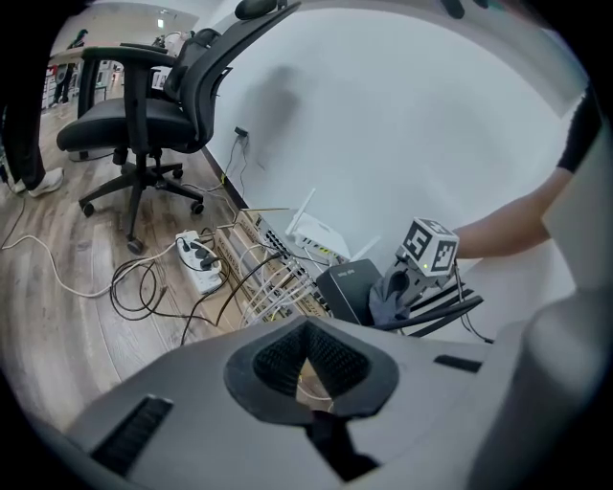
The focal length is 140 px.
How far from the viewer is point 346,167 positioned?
1.533 ft

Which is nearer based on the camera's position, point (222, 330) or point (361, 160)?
point (222, 330)

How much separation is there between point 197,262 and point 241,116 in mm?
912

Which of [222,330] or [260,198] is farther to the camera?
[260,198]

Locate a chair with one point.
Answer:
(144, 116)

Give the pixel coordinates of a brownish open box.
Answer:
(277, 287)

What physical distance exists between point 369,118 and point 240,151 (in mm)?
736

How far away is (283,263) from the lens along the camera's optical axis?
1.141ft

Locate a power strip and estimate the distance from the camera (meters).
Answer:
(198, 256), 0.404 meters

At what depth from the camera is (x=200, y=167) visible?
0.935 meters

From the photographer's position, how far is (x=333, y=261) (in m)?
0.370

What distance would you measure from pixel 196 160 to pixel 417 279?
159.2 cm

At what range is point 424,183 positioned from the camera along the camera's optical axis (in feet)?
1.124

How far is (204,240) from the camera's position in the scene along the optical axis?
0.473 metres

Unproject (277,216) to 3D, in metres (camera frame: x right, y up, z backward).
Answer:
(-0.078, 0.076, -0.381)

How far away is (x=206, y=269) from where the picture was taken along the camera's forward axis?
398 millimetres

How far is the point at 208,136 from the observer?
1.429 ft

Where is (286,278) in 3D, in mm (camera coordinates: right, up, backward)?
(-43, -73, -312)

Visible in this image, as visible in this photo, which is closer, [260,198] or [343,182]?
[343,182]

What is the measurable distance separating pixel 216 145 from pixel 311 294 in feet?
4.208
